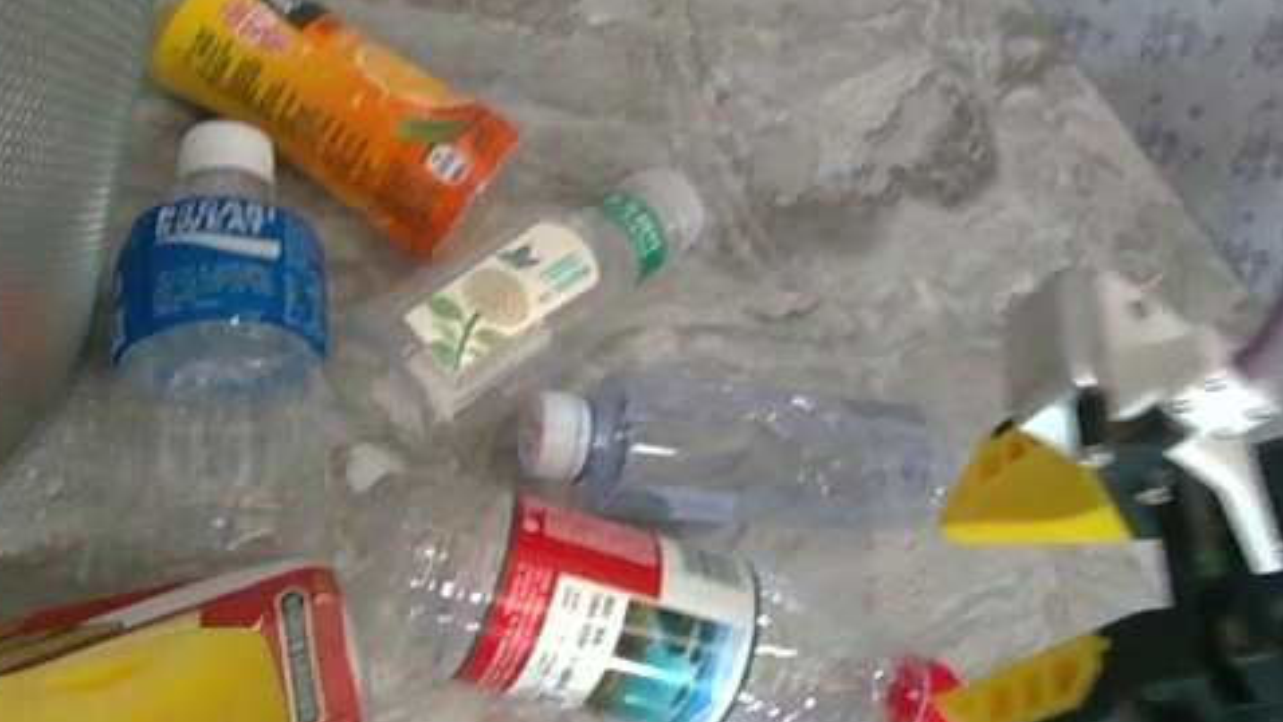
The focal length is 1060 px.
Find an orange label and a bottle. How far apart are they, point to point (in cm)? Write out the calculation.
Orange label: pixel (248, 49), depth ≈ 37.9 cm
Bottle: pixel (658, 446), depth ≈ 42.1 cm
Difference across the image ≈ 20.8 cm
Depth difference = 42.1 - 37.9 = 4.2 cm
Total distance = √(difference across the image² + depth difference²) = √(20.8² + 4.2²) = 21.2 cm
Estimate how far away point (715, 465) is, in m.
0.446
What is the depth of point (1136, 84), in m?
0.832
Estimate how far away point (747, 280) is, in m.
0.515
